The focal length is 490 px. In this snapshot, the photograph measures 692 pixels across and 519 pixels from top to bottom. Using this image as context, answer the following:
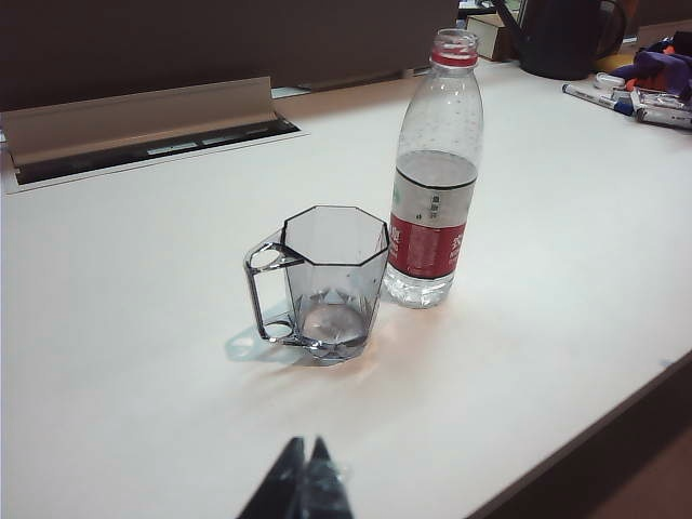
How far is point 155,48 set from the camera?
67.5cm

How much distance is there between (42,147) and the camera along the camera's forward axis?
64.0 cm

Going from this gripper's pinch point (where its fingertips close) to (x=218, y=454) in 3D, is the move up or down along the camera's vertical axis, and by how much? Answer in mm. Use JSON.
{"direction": "down", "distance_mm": 90}

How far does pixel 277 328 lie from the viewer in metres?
0.411

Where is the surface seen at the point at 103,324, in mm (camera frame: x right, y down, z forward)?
(-209, 53, 410)

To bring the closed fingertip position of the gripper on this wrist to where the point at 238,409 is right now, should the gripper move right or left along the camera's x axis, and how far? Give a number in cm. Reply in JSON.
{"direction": "left", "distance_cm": 7.4}

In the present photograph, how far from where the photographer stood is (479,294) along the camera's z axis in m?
0.466

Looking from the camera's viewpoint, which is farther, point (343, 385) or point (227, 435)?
point (343, 385)

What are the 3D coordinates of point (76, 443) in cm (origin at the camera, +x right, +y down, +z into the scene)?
(-18.4, 12.1, 32.5)

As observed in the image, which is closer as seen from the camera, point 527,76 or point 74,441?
point 74,441

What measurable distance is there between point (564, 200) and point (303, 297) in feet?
1.359

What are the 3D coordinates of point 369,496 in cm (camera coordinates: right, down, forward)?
(0.9, 14.7, 30.7)

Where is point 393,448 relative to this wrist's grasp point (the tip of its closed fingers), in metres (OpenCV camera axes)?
(0.035, 0.089, 0.239)

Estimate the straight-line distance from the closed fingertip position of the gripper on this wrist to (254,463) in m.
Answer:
0.251

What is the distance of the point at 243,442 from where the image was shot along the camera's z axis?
33.2 centimetres

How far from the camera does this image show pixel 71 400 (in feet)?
1.149

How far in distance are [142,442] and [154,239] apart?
23.9 centimetres

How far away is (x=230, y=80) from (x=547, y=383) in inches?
24.87

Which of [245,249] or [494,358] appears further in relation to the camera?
[245,249]

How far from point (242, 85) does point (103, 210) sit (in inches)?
12.26

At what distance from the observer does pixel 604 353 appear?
1.361 ft

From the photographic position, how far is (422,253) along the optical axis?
41.0cm

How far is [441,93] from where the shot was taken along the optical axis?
0.348 metres

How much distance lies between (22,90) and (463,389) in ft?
2.082

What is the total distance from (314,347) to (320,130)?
1.492 feet

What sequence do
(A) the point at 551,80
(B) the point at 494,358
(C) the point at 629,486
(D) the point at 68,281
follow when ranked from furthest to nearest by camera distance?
(A) the point at 551,80, (C) the point at 629,486, (D) the point at 68,281, (B) the point at 494,358

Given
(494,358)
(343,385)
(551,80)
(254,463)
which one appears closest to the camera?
(254,463)
